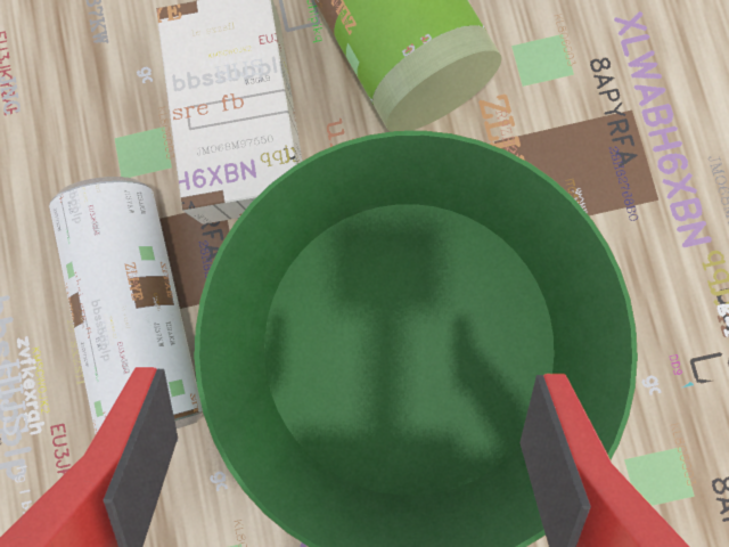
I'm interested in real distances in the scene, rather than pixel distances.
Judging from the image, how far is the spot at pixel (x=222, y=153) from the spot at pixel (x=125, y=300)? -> about 9.1 cm
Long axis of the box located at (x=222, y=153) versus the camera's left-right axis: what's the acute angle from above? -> about 80 deg
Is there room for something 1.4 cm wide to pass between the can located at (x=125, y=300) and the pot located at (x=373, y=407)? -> yes
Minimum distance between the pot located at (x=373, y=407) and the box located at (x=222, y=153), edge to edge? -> about 1.1 cm
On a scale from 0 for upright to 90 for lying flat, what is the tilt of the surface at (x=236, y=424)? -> about 5 deg
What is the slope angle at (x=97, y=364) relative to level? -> about 22 deg
